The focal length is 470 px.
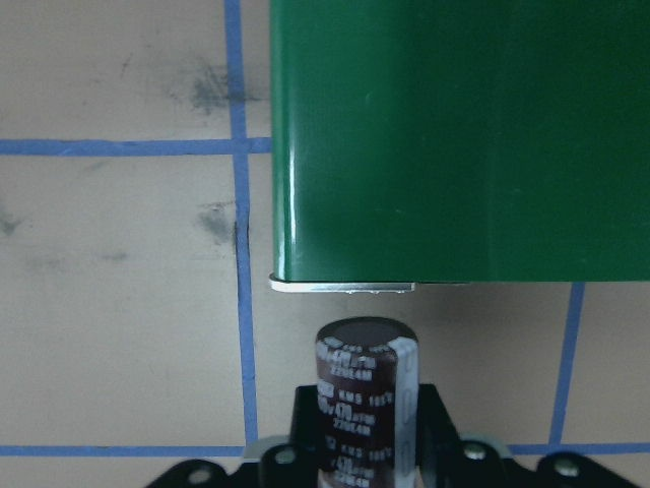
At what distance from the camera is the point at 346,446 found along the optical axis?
0.416ft

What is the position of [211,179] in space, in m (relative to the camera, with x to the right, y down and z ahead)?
(-0.080, -0.043, 0.320)

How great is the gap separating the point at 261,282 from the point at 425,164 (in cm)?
15.1

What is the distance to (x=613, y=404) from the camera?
1.197 ft

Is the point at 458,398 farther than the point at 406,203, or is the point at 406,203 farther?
the point at 458,398

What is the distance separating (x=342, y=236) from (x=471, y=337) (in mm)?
155

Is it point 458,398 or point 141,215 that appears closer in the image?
point 141,215

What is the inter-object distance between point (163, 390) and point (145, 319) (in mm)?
60

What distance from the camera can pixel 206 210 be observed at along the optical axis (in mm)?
325

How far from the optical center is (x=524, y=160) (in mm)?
248

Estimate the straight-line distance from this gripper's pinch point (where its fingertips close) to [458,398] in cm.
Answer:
22.9

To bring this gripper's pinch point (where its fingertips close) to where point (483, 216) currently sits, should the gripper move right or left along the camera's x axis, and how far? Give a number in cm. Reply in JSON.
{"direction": "right", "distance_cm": 7.2}

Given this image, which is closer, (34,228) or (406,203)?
(406,203)

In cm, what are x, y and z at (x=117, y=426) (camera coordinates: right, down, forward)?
(-16.7, 14.4, 36.8)

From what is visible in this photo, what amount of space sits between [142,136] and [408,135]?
0.179 metres

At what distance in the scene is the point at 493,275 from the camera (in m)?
0.260

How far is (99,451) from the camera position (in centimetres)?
37.4

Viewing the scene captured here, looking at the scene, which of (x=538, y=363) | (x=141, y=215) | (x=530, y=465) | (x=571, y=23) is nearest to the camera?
(x=571, y=23)

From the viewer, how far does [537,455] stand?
0.377m

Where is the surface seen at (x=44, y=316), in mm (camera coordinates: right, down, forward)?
(-210, 54, 345)

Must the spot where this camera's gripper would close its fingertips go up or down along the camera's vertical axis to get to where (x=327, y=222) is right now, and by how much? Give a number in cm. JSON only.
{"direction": "up", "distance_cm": 7.0}

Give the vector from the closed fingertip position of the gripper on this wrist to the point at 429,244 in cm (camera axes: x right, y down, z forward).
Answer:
(4.3, -5.8, 9.6)

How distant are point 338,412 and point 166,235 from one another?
240 millimetres

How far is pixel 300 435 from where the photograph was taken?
0.125 m

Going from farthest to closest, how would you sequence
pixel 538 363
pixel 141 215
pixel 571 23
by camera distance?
pixel 538 363
pixel 141 215
pixel 571 23

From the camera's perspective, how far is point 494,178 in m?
0.250

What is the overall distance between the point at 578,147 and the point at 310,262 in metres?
0.154
